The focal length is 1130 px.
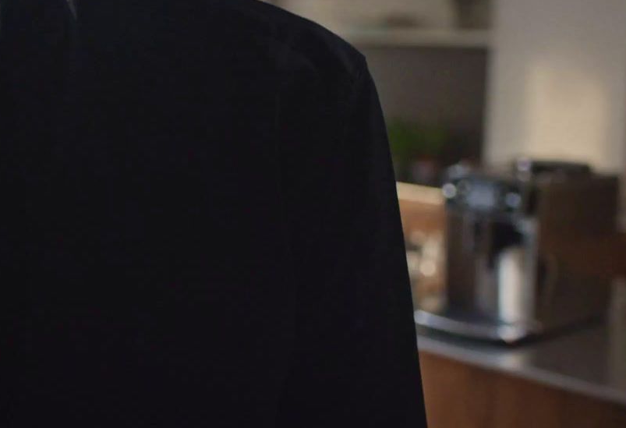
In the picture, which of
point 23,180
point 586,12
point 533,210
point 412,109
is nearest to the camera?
point 23,180

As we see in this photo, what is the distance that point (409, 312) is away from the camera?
1.00 metres

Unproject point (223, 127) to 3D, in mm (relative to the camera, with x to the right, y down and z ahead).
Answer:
(-73, -71, 921)

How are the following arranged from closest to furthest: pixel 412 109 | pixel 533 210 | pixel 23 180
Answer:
pixel 23 180
pixel 533 210
pixel 412 109

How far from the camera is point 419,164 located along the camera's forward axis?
5163 millimetres

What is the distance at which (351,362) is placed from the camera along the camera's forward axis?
98cm

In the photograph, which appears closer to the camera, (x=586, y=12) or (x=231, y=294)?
(x=231, y=294)

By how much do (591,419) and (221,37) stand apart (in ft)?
5.33

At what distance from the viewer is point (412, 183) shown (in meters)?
5.14

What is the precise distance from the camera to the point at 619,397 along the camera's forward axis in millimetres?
2124

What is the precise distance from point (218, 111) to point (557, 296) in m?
1.78

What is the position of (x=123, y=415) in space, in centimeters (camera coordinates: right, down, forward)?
(-15, 16, 93)

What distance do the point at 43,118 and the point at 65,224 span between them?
9 centimetres

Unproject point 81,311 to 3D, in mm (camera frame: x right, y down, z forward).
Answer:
(-187, 78, 909)

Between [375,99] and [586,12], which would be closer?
[375,99]

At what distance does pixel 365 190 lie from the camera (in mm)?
951

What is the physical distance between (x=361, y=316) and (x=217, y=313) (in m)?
0.13

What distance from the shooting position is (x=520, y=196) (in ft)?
8.24

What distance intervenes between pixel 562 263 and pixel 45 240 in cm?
184

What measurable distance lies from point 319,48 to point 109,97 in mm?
179

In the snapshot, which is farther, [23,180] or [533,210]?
[533,210]

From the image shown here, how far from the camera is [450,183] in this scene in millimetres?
2639

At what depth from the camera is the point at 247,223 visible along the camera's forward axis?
93 cm
